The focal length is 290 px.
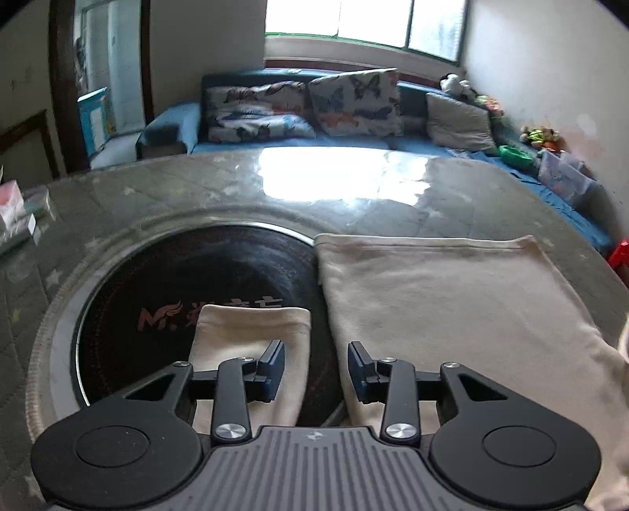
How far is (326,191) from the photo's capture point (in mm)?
362

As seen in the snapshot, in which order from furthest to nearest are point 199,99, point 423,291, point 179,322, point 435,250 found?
point 199,99 → point 435,250 → point 423,291 → point 179,322

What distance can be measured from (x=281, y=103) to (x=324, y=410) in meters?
1.798

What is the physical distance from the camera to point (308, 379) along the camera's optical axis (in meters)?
0.178

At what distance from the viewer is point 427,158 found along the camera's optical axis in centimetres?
51.6

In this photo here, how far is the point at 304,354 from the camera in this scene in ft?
0.604

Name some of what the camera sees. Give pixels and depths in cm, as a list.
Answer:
- sleeve (251, 334): 18.8 cm
- round table (196, 188): 35.0 cm
- black round plate (188, 275): 23.7 cm

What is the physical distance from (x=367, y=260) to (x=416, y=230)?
0.099 meters

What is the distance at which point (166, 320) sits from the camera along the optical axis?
0.656 ft

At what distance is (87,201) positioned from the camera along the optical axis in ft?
1.053

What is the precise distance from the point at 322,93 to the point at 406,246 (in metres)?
1.723

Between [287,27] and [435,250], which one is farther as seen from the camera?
[287,27]

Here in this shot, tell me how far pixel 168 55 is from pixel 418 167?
190.8cm

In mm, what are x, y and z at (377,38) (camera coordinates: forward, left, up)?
(2045, -580, 2262)

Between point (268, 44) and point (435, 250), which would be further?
point (268, 44)

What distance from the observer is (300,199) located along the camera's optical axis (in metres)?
0.342

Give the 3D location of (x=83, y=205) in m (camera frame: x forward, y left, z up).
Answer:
(0.313, 0.338, 0.102)

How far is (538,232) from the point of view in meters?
0.357
